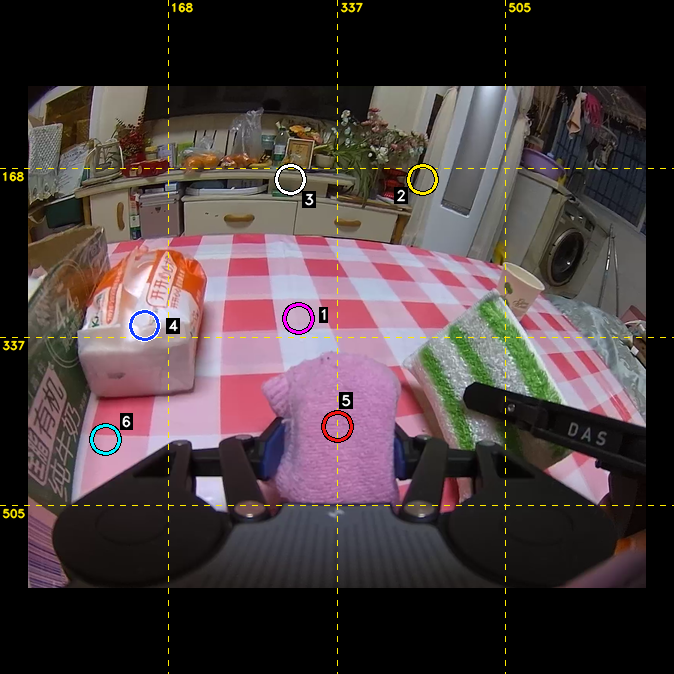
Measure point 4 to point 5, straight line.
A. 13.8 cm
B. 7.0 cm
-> A.
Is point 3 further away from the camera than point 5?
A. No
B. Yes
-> B.
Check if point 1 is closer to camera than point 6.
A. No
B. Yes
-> A.
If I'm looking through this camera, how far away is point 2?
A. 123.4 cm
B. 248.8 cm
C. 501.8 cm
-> A.
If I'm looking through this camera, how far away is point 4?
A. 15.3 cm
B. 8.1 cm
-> A.
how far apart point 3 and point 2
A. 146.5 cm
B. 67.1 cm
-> B.
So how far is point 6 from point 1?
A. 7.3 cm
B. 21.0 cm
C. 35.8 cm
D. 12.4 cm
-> B.
